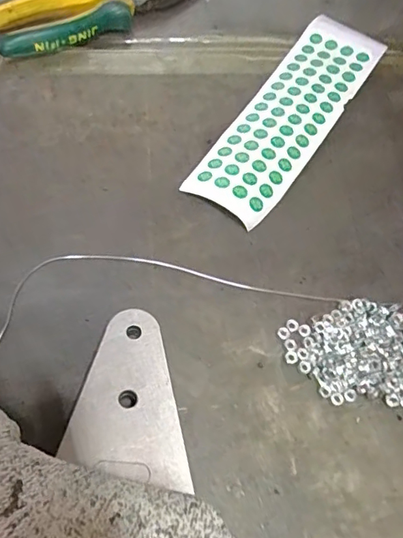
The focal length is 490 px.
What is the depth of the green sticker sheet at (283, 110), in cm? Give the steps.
Endpoints: (358, 32), (220, 207)
Real size ~ 16.0 cm
Apparent size = sqrt((358 - 220)**2 + (207 - 32)**2) = 223 px
Distance = focal length * real size / apparent size = 490 * 16.0 / 223 = 35.2 cm
